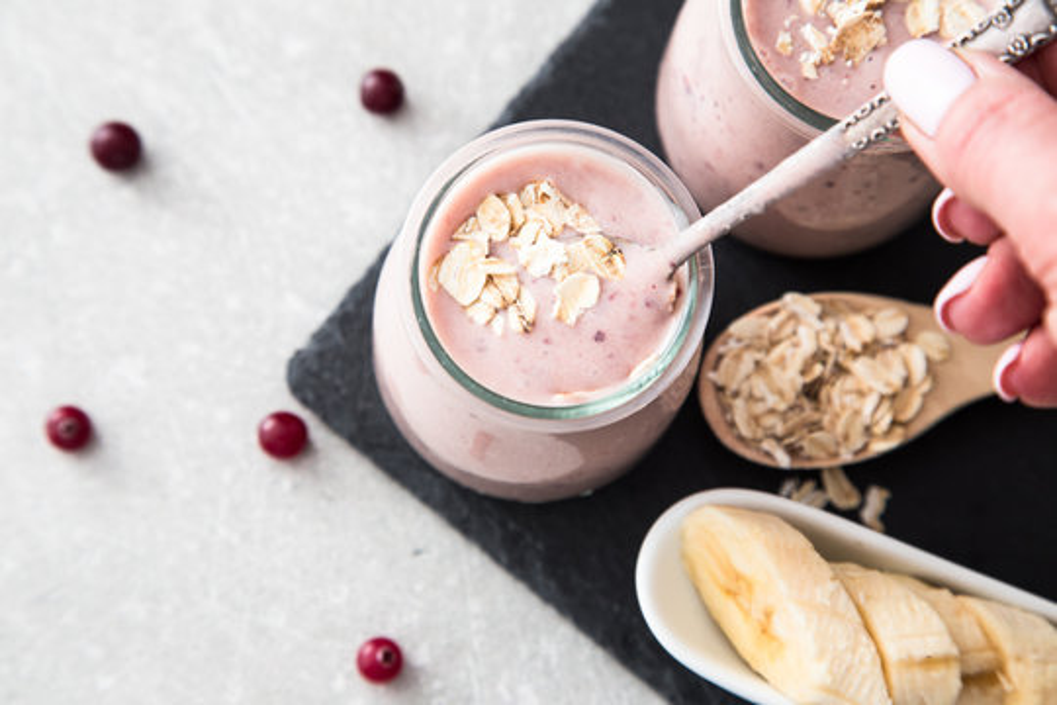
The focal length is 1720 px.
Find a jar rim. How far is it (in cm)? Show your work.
Position in the image: (605, 147)
Opposite edges: (476, 140), (660, 390)
Span in the image = √((660 − 476)² + (390 − 140)²) = 310 px
Physical span ≈ 6.8 cm
Depth = focal length × physical span / span in the image = 1720 × 6.8 / 310 = 37.7 cm
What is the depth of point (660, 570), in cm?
40.6
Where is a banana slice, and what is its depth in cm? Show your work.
Position in the image: (958, 627)
Opposite edges: (895, 574), (993, 670)
Span in the image = √((993 − 895)² + (670 − 574)²) = 137 px
Physical span ≈ 3.2 cm
Depth = focal length × physical span / span in the image = 1720 × 3.2 / 137 = 40.2 cm
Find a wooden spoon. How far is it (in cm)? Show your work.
Position in the image: (936, 402)
Opposite edges: (705, 414), (999, 355)
Span in the image = √((999 − 705)² + (414 − 355)²) = 300 px
Physical span ≈ 7.7 cm
Depth = focal length × physical span / span in the image = 1720 × 7.7 / 300 = 44.1 cm
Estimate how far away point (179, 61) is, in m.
0.487
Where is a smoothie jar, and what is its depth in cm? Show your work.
Position in the image: (535, 420)
Opposite edges: (496, 494), (582, 126)
Span in the image = √((582 − 496)² + (494 − 126)²) = 378 px
Physical span ≈ 8.2 cm
Depth = focal length × physical span / span in the image = 1720 × 8.2 / 378 = 37.3 cm
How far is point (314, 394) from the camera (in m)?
0.452
